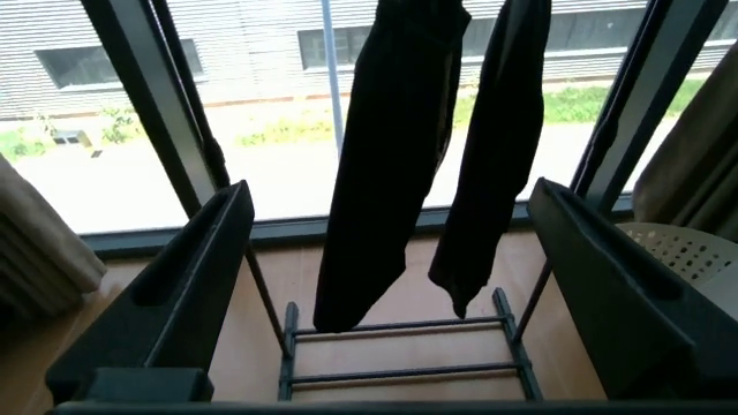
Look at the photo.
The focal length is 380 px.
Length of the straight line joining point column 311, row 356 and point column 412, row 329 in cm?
35.3cm
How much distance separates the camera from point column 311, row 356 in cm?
124.2cm
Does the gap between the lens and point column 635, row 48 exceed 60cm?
yes
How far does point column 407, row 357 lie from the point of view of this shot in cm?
122.7cm
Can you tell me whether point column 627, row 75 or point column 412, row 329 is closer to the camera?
point column 627, row 75
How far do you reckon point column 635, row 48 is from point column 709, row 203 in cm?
52.0cm
